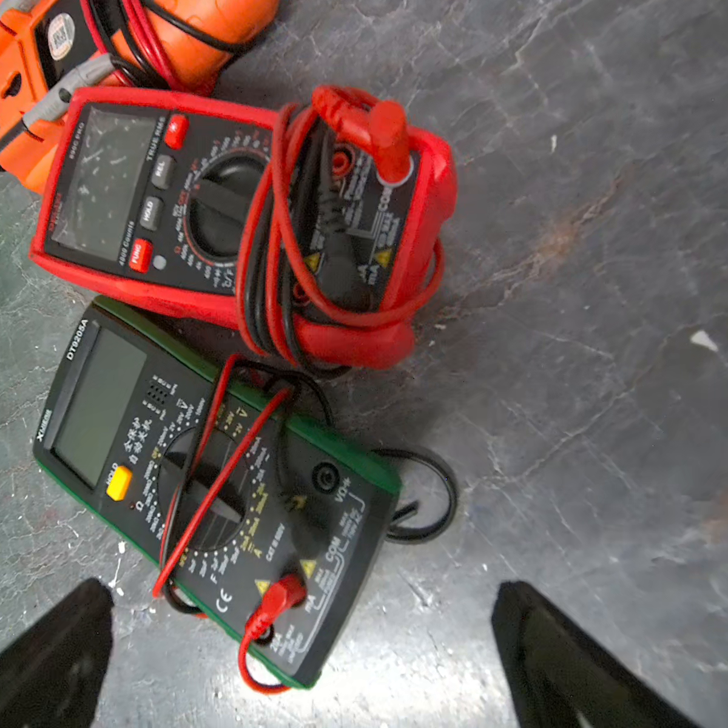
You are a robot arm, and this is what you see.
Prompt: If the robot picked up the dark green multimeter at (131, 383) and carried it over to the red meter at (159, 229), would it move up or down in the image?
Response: Up

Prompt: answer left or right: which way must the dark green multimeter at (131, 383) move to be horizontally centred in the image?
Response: Right

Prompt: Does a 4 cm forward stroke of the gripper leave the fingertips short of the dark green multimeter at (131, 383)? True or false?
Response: True

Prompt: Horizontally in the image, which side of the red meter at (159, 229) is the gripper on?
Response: Right

